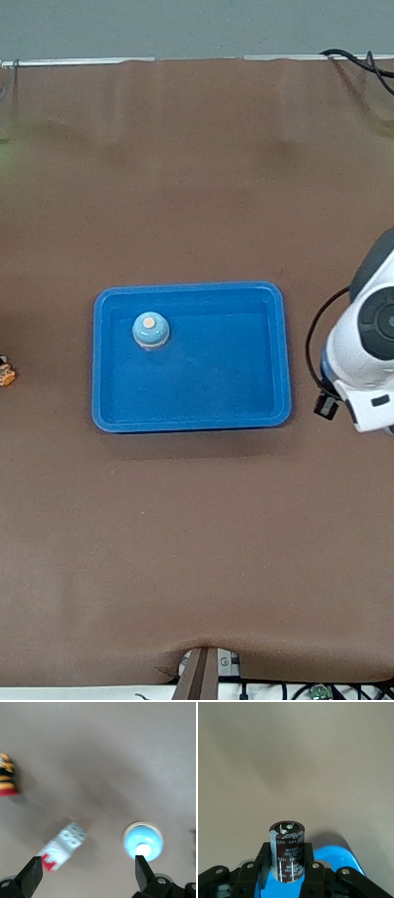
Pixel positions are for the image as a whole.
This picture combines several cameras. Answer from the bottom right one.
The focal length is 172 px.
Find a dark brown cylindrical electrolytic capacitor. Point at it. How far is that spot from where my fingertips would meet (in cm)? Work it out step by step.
Where the fingertips would meet: pixel (287, 858), depth ≈ 16.4 cm
Dark brown cylindrical electrolytic capacitor: pixel (286, 851), depth ≈ 13.5 cm
Ahead = object depth − fingertip depth = 13.5 − 16.4 = -2.9 cm
Right of the fingertips ≈ 0.1 cm
Down from the fingertips ≈ -1.6 cm
Total distance = √(ahead² + right² + down²) = √((-2.9)² + 0.1² + (-1.6)²) = 3.3 cm
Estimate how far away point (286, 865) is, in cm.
13.9
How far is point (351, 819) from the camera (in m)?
0.28
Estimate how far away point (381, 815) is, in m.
0.27
